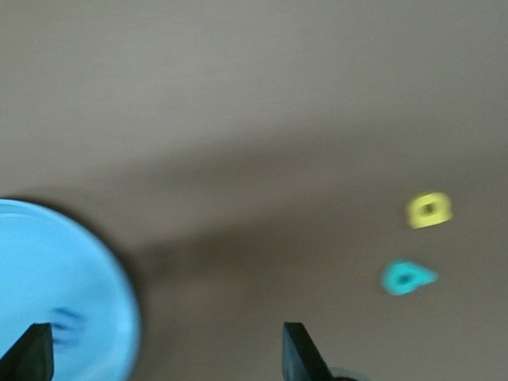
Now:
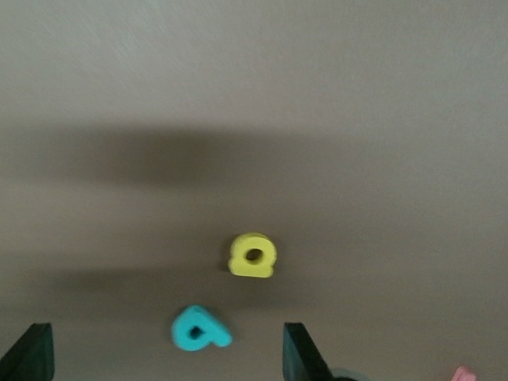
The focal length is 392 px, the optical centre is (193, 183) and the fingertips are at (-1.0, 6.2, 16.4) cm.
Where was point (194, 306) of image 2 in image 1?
[395, 261]
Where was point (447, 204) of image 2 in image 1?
out of view
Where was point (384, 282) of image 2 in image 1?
out of view
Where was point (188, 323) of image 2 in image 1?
[394, 274]
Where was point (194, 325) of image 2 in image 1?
[400, 274]
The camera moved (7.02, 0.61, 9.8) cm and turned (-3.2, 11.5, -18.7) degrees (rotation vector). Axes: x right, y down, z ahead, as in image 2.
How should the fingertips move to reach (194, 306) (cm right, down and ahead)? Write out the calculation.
Match in image 1: (395, 261)
Lens distortion: small
Without the rotation = (395, 261) rotated by (3.2, -11.5, 18.7) degrees = (275, 278)
Parallax in x = 275 - 194 = 81 px
Pixels from centre = 275 - 193 = 82 px
Depth = (focal length * move right - pixels from centre * move ahead) / parallax = (392 * 7.02 - 82 * 9.8) / 81 = (2751.84 - 803.6) / 81 = 1948.24 / 81 = 24.1 cm
Right of the camera = (x - centre x) * depth / focal length = (194 - 193) * 24.1 / 392 = 0.1 cm
Down from the camera = (y - centre y) * depth / focal length = (306 - 183) * 24.1 / 392 = 7.6 cm
Offset = (right, down, depth) - fingertips = (0.1, 7.6, 24.1) - (-1.0, 6.2, 16.4) = (1.1, 1.4, 7.7) cm
Is that point where the fingertips would close? no
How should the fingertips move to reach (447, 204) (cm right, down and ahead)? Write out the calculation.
Match in image 1: out of view, so can't triangulate
Depth ≈ 23.5 cm
Right of the camera ≈ 15.4 cm
Down from the camera ≈ 1.2 cm
Offset = (right, down, depth) - fingertips = (15.4, 1.2, 23.5) - (-1.0, 6.2, 16.4) = (16.4, -5.0, 7.1) cm
Is that point where the fingertips would close? no
